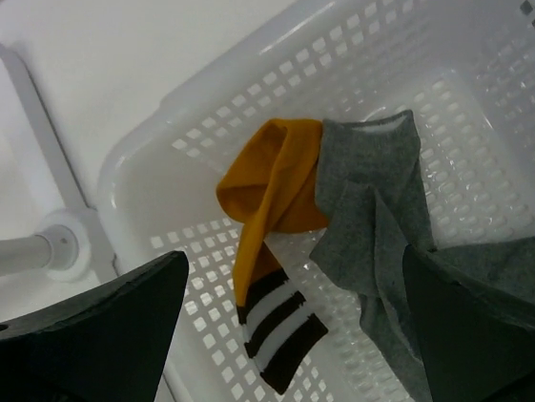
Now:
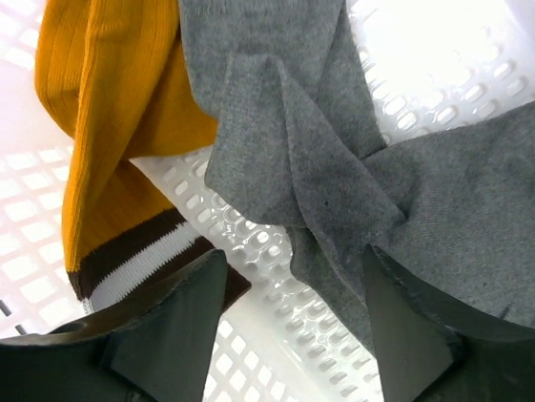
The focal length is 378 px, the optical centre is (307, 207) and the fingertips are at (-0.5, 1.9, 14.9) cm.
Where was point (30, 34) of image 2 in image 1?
[228, 156]
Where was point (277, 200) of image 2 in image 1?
[360, 275]
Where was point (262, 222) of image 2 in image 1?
[347, 288]
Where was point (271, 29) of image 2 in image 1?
[370, 165]
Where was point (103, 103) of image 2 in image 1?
[271, 205]
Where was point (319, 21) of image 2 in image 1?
[402, 164]
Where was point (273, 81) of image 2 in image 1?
[369, 200]
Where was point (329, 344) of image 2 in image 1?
[376, 383]
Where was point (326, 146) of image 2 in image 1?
[398, 246]
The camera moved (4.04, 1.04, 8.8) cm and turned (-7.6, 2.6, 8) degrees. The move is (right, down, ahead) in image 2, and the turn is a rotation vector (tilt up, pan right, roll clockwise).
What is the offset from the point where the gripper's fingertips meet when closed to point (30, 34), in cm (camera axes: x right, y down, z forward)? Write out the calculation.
In image 1: (228, 156)
Lens distortion: small
Corrected for the turn = (228, 156) rotated by (7.6, -2.6, -8) degrees = (198, 116)
Disparity in x = 198 − 30 = 168 px
Pixels from centre = 198 − 307 = -109 px
Depth = (focal length × move right − pixels from centre × move ahead) / disparity = (378 × 4.04 − (-109) × 8.8) / 168 = (1527.12 − (-959.2)) / 168 = 2486.32 / 168 = 14.8 cm
Right of the camera ≈ -11.0 cm
Down from the camera ≈ -6.9 cm
From the fingertips = (right, down, depth) − fingertips = (-11.0, -6.9, 14.8) − (-0.5, 1.9, 14.9) = (-10.5, -8.8, -0.1) cm
Would closing now pinch that exact spot? no
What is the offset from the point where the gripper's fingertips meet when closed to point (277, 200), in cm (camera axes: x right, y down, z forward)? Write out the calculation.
In image 1: (360, 275)
Lens distortion: small
Corrected for the turn = (360, 275) rotated by (7.6, -2.6, -8) degrees = (347, 217)
Disparity in x = 347 − 277 = 70 px
Pixels from centre = 347 − 307 = 40 px
Depth = (focal length × move right − pixels from centre × move ahead) / disparity = (378 × 4.04 − 40 × 8.8) / 70 = (1527.12 − 352) / 70 = 1175.12 / 70 = 16.8 cm
Right of the camera = (x − centre x) × depth / focal length = (277 − 307) × 16.8 / 378 = -1.3 cm
Down from the camera = (y − centre y) × depth / focal length = (200 − 207) × 16.8 / 378 = -0.3 cm
From the fingertips = (right, down, depth) − fingertips = (-1.3, -0.3, 16.8) − (-0.5, 1.9, 14.9) = (-0.8, -2.2, 1.9) cm
Would closing now pinch that exact spot? no
